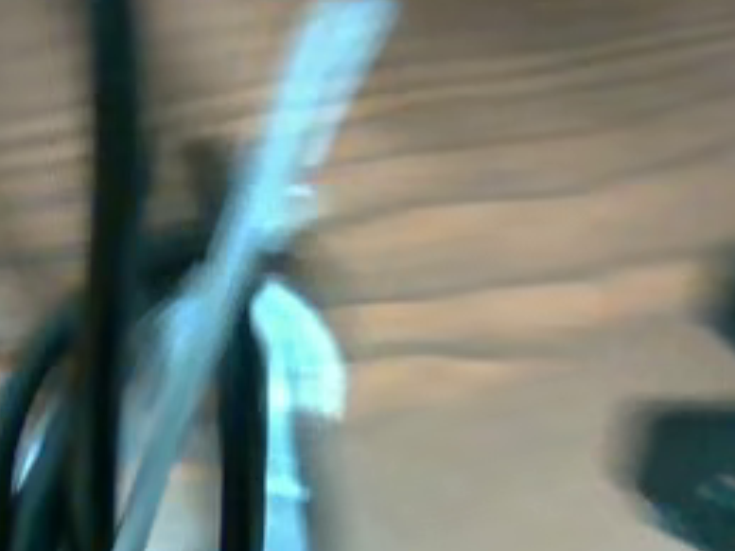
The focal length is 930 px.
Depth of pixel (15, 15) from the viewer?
8.1 in.
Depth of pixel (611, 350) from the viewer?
11.9 in.
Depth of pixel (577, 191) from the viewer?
11.6 in.
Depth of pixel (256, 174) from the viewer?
9.3 in.
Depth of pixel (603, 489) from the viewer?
11.9 in.
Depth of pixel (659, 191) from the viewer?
12.3 in.
